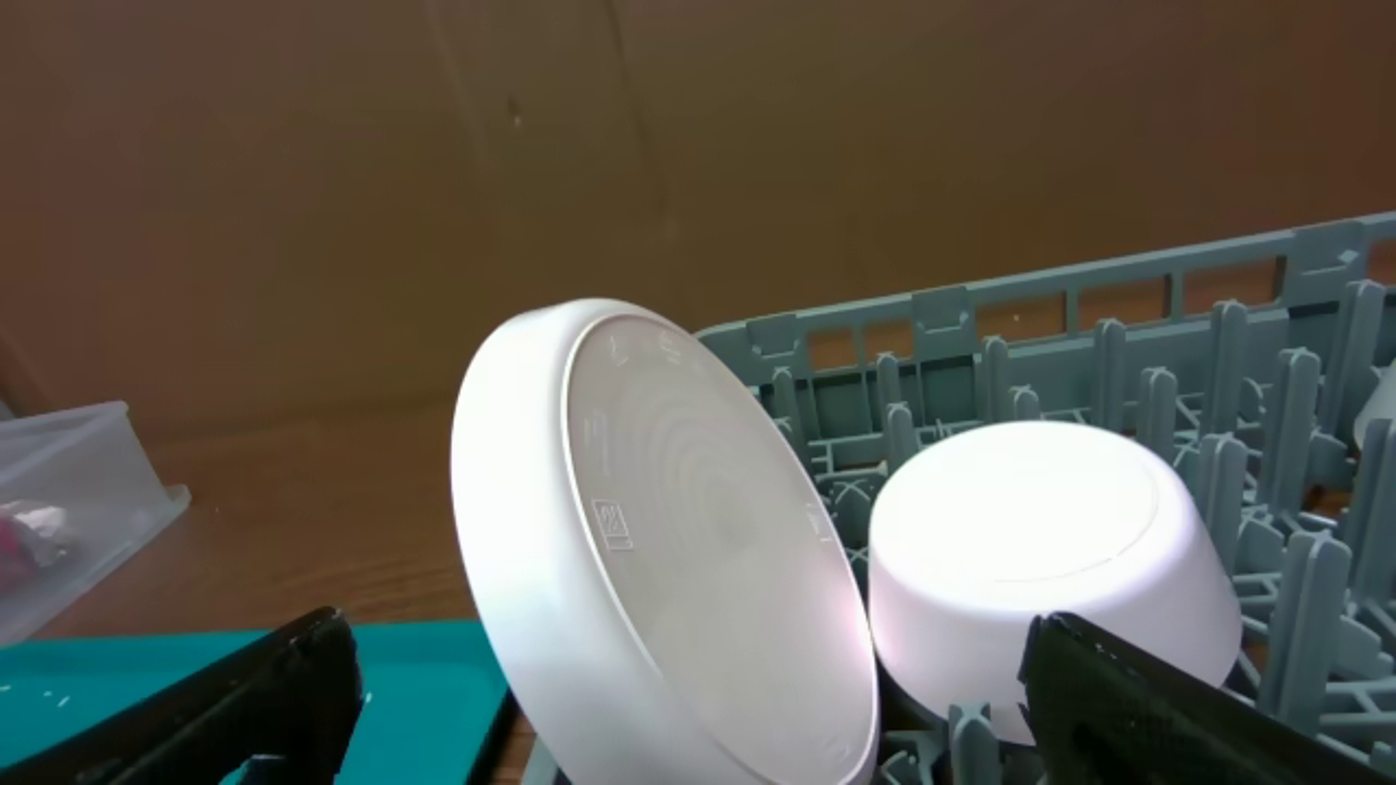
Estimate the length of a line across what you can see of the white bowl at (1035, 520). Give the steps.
Actual span ≈ 10.3 cm
Edges: (874, 626), (1200, 523)
Span in pixels = √((1200 - 874)² + (626 - 523)²) = 342 px
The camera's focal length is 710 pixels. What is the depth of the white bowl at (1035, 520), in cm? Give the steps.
Depth = focal length · actual span / span in pixels = 710 · 10.3 / 342 = 21.4 cm
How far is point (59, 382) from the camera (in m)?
0.799
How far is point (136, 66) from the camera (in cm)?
60.9
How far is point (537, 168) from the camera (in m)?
0.590
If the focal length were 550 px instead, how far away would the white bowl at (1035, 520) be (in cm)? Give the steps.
Depth = focal length · actual span / span in pixels = 550 · 10.3 / 342 = 16.6 cm
